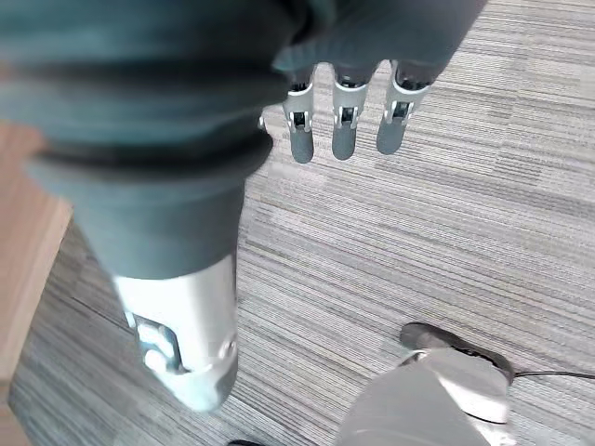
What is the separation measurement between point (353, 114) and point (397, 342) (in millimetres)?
502

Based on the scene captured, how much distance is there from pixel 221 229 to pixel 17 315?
107.1cm

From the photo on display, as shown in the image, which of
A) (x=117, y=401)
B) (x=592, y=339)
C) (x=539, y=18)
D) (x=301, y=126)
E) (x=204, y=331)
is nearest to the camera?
(x=204, y=331)

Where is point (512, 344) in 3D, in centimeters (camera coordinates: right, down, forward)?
(39.1, 18.3, 50.2)

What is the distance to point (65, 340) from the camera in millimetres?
802

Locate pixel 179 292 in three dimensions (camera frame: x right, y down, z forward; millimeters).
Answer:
(-23, 12, 67)

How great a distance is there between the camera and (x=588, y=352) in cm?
46.9

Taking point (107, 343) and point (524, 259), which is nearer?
point (524, 259)

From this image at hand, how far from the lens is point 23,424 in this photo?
2.640ft

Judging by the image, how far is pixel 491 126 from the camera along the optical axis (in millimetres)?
555

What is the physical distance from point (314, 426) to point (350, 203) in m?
0.45

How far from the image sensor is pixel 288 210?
64.8 cm

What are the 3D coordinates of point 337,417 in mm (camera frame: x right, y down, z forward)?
(103, 348, 569)

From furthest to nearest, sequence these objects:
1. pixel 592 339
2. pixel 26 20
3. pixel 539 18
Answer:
pixel 539 18
pixel 592 339
pixel 26 20

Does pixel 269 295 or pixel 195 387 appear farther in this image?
pixel 269 295

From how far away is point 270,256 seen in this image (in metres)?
0.65

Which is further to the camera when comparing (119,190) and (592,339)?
(592,339)

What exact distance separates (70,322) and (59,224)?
0.947 ft

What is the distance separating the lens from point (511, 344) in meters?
0.50

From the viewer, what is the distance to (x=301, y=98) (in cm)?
14.8

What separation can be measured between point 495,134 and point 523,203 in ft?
0.46

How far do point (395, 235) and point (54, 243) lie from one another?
0.94m

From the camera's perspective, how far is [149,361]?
7.6 centimetres
